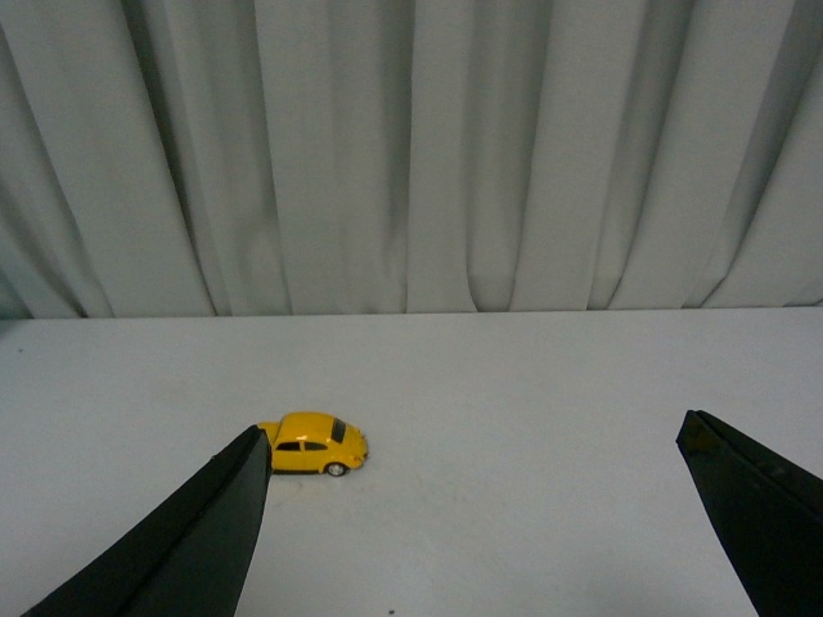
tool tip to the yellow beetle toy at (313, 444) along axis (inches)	8
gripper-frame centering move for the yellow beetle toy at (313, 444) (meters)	0.08 to the left and 0.21 down
